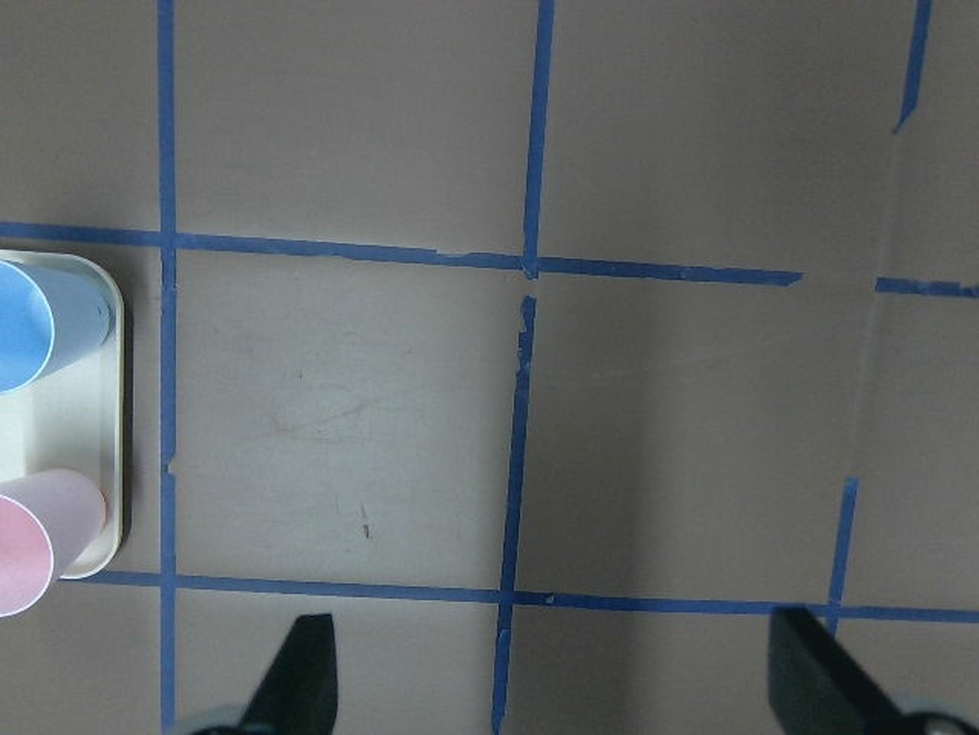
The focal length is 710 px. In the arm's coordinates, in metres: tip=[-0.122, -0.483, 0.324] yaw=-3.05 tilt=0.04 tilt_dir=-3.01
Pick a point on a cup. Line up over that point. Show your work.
Cup: at (52, 509)
Where the gripper would land: (498, 399)
Offset right in the image ~ -0.273 m
Offset up in the image ~ -0.051 m
Image right, in the arm's axes = (cos(yaw), sin(yaw)) = (cos(-3.05), sin(-3.05)) = (-0.996, -0.091)
Image up, in the arm's axes = (-sin(yaw), cos(yaw)) = (0.091, -0.996)
Move = offset right * image right + offset up * image up = -0.273 * (-0.996, -0.091) + (-0.051) * (0.091, -0.996) = (0.267, 0.076) m
Target = tip + move = (-0.122, -0.483) + (0.267, 0.076) = (0.145, -0.407) m
Distance to move = sqrt(0.267**2 + 0.076**2) = 0.278 m
Lined up to begin with (within 0.02 m)? 0.278 >= 0.02, so no
